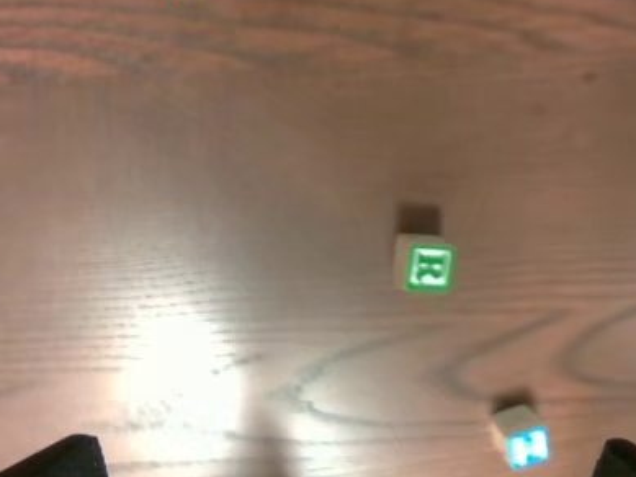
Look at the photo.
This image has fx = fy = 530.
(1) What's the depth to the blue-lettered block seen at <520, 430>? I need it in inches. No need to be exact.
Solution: About 15 inches from the camera.
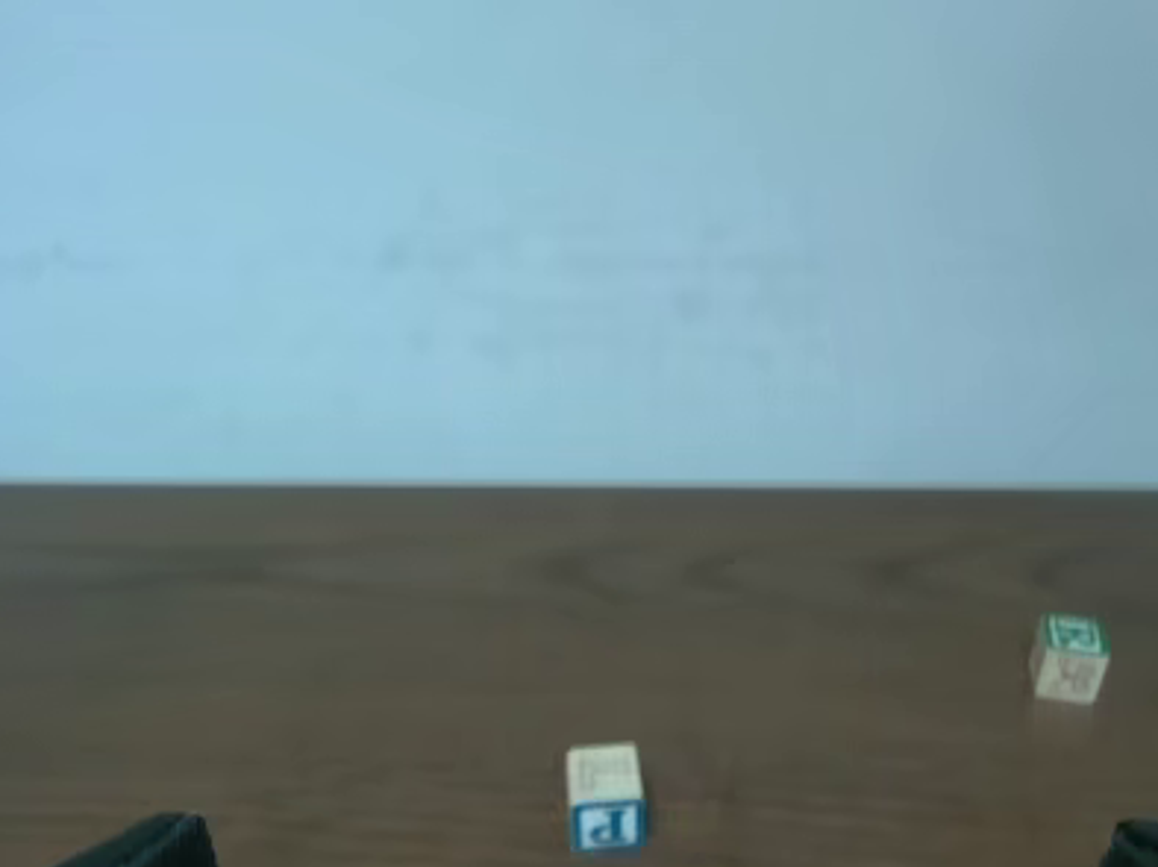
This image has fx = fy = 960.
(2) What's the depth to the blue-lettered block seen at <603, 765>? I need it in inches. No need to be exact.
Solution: About 16 inches from the camera.
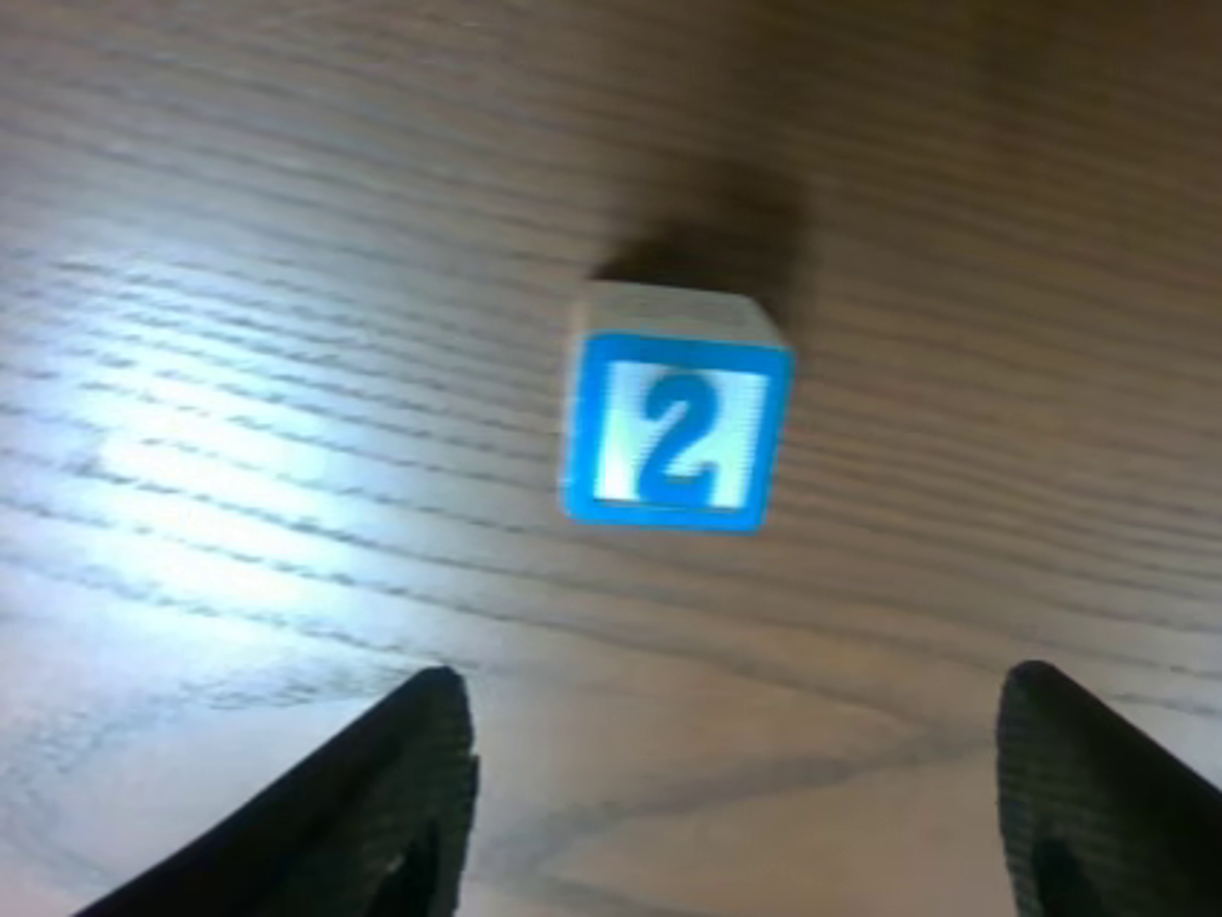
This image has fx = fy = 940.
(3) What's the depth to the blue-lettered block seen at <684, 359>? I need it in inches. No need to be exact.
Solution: About 5 inches from the camera.
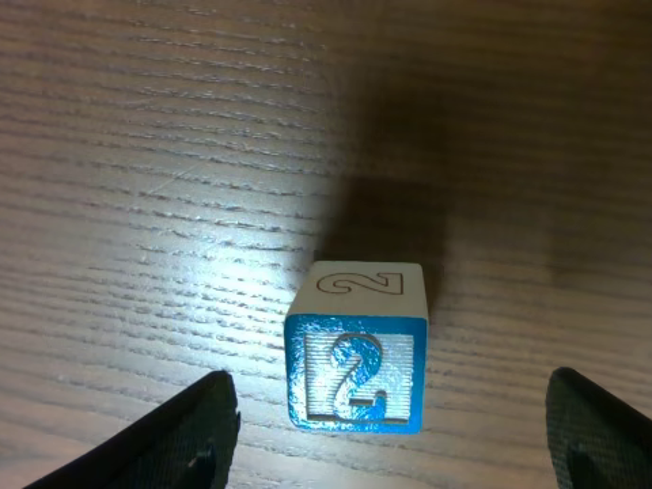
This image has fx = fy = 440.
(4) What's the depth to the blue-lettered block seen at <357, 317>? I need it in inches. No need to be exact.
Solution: About 3 inches from the camera.
